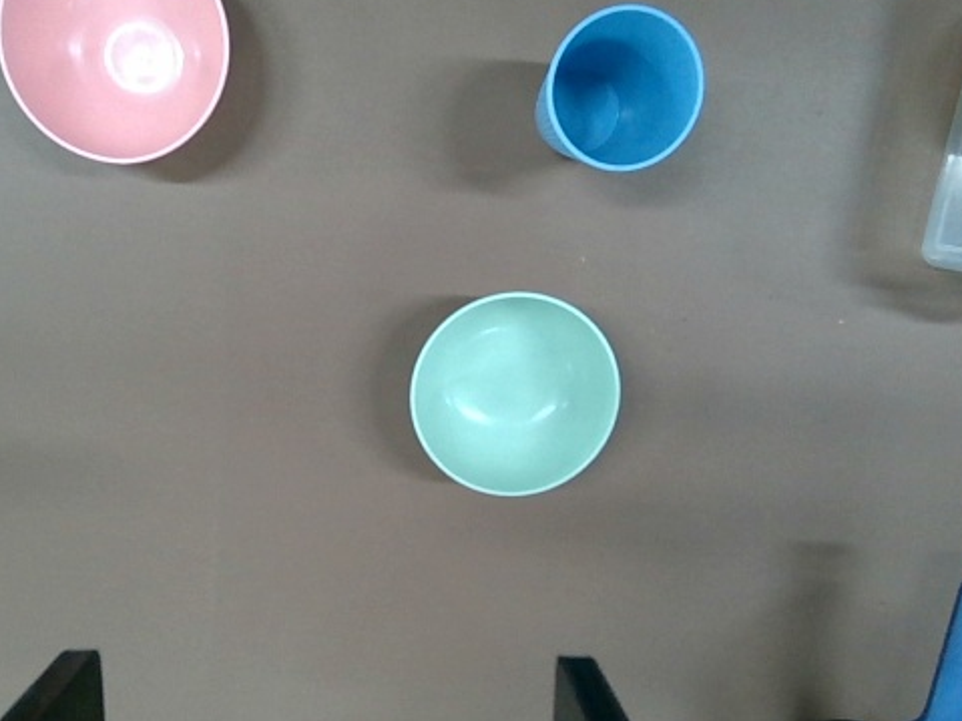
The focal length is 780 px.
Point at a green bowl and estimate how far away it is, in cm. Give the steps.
Location: (513, 398)
Opposite edges: (410, 393), (619, 393)
Apparent span = 619 − 410 = 209 px
True span ≈ 13.5 cm
Distance = focal length × true span / apparent span = 780 × 13.5 / 209 = 50.4 cm
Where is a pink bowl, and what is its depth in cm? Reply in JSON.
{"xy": [111, 17], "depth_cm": 48.0}
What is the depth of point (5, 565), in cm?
58.4
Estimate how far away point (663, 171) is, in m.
0.518
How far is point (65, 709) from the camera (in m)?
0.133
